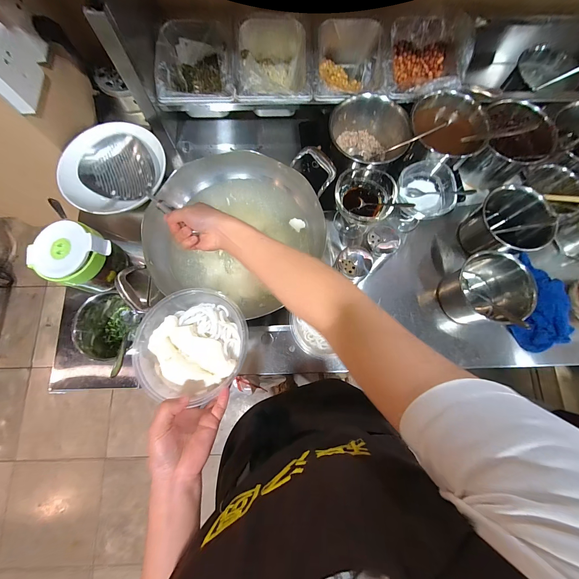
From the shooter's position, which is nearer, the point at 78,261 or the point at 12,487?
the point at 78,261

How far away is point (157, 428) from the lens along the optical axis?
0.985ft

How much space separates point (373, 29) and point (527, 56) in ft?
1.219

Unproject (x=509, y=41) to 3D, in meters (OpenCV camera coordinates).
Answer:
(0.692, -0.781, 0.853)

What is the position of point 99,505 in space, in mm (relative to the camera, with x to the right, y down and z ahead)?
(-816, 926, 1161)

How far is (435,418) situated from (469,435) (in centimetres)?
2.0

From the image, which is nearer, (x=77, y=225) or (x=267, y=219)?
(x=77, y=225)

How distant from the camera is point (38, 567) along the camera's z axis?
1133 mm

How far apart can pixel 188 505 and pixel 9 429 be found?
5.085 feet

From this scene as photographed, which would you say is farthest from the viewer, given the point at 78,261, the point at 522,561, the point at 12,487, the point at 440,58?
the point at 12,487

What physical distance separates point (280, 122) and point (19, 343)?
1.554m

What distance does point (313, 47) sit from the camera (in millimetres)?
563

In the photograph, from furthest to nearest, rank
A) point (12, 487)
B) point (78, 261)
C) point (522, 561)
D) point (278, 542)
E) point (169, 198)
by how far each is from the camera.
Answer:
1. point (12, 487)
2. point (169, 198)
3. point (78, 261)
4. point (278, 542)
5. point (522, 561)

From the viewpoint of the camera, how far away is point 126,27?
50.5cm

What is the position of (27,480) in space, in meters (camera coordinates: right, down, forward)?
(-1.116, 0.817, 1.155)

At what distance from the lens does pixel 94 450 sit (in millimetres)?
1206

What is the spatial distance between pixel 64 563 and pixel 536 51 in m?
2.350

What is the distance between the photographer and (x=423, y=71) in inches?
23.82

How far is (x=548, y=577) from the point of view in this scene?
0.110m

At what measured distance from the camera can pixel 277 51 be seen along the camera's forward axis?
0.638m

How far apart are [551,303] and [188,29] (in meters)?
0.923

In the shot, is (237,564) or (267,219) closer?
(237,564)

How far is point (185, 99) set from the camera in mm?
573
